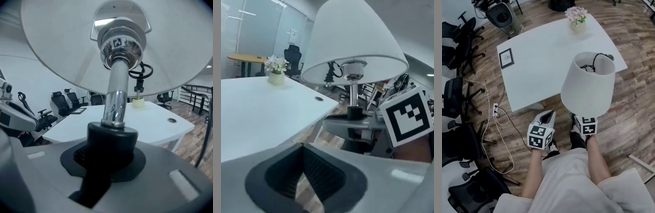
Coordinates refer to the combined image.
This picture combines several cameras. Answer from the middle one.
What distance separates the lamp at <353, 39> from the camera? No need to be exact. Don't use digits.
eleven centimetres
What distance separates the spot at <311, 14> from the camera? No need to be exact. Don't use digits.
two hundred fifty centimetres
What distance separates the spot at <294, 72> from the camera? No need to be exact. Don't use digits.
two hundred thirty-six centimetres
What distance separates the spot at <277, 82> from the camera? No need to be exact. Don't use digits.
sixty centimetres
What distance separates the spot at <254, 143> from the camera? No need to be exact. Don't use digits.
twenty-two centimetres
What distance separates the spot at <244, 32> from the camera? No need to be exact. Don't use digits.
one hundred twenty-nine centimetres
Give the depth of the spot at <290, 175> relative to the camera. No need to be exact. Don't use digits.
eight centimetres
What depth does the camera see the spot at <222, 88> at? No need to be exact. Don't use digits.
thirty-two centimetres
